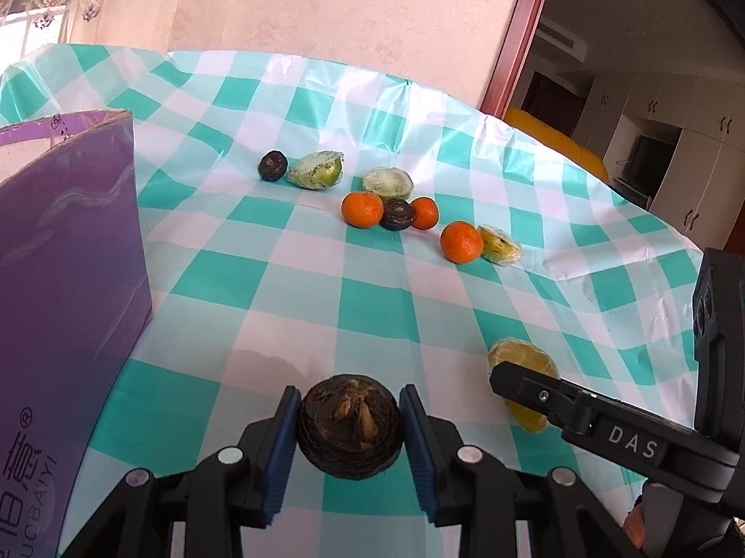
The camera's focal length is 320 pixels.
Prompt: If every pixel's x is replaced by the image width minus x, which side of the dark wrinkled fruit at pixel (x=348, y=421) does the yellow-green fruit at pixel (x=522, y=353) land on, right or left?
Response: left

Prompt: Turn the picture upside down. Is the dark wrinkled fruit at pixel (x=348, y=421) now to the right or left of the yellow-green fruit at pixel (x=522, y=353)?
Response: right

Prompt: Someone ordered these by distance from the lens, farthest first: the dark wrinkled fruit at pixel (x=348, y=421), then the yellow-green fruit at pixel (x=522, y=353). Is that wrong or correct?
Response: wrong

